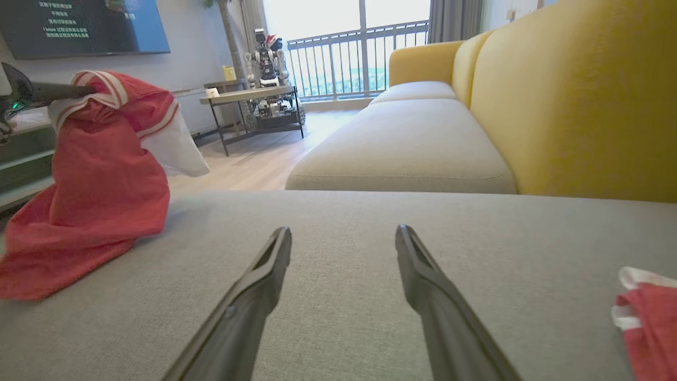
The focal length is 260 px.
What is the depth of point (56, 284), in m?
0.290
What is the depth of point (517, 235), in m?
0.284
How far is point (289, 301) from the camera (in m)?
0.238
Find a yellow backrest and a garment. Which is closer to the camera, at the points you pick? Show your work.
Yellow backrest: pixel (574, 102), depth ≈ 42.4 cm
Garment: pixel (123, 142), depth ≈ 33.8 cm
Compare the depths: 33.8 < 42.4
Closer to the camera: garment
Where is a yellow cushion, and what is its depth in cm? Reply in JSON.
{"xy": [464, 86], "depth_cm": 153.3}
